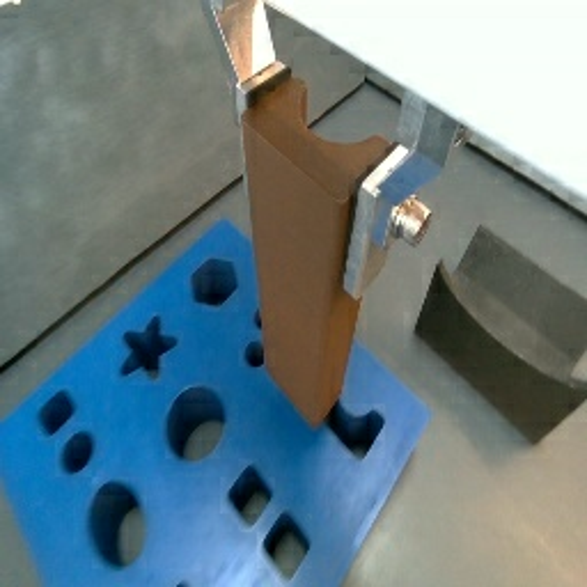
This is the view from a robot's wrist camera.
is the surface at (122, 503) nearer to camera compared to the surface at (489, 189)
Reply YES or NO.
YES.
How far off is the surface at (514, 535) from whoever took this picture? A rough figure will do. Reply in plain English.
The depth at the surface at (514, 535) is 10 inches.
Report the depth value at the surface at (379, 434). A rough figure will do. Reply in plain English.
The distance from the camera to the surface at (379, 434) is 10 inches.
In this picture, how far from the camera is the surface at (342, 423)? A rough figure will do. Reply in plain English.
The distance from the camera to the surface at (342, 423) comes out to 11 inches.
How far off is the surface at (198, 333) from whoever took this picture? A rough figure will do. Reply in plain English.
From the lens, the surface at (198, 333) is about 12 inches away.
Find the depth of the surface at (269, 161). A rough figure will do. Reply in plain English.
From the lens, the surface at (269, 161) is about 5 inches away.
